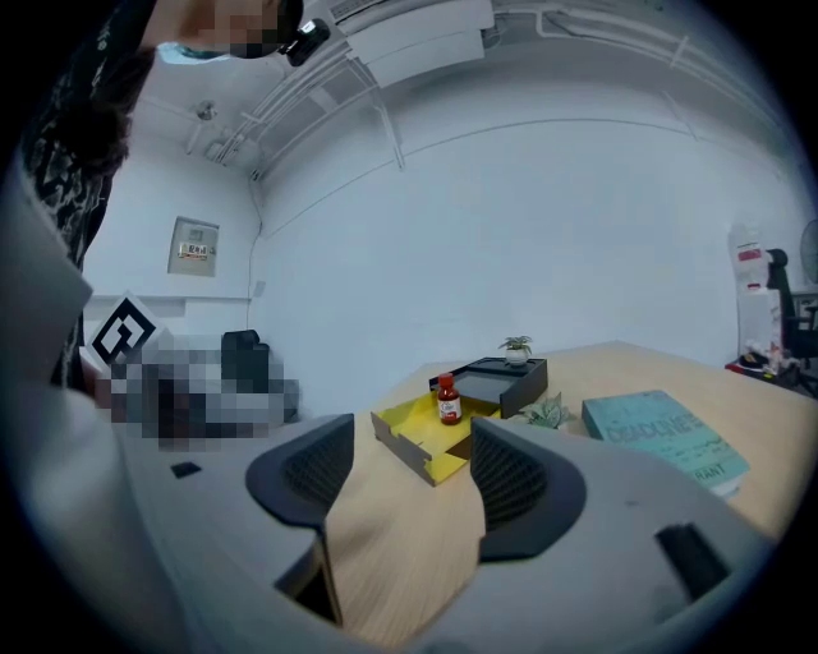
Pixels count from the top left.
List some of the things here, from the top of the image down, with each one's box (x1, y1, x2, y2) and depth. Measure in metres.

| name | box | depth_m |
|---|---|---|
| black office chair | [221, 330, 299, 423] | 1.494 |
| small potted plant | [498, 336, 532, 365] | 0.467 |
| green succulent plant | [498, 336, 532, 356] | 0.477 |
| black tray | [429, 358, 548, 418] | 0.453 |
| red bottle | [437, 373, 461, 425] | 0.371 |
| green succulent plant | [510, 393, 575, 429] | 0.221 |

